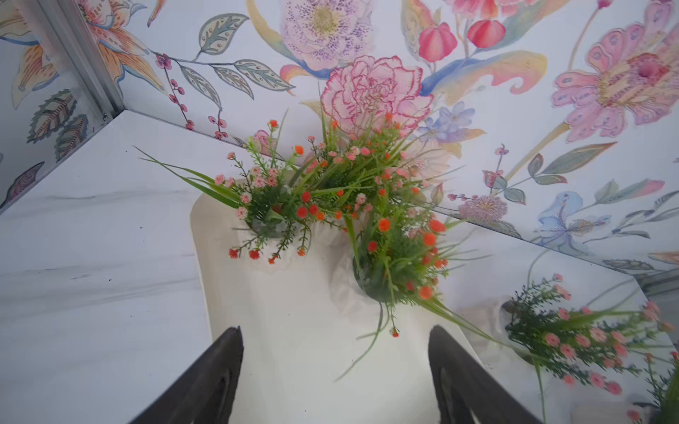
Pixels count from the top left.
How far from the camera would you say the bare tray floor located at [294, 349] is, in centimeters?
29.2 cm
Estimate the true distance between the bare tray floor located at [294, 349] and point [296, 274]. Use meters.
0.088 m
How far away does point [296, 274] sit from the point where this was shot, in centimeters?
34.1 cm
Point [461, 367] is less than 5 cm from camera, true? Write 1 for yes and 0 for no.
0
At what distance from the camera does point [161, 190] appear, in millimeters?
357 mm
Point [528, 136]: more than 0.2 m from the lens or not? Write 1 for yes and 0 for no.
1
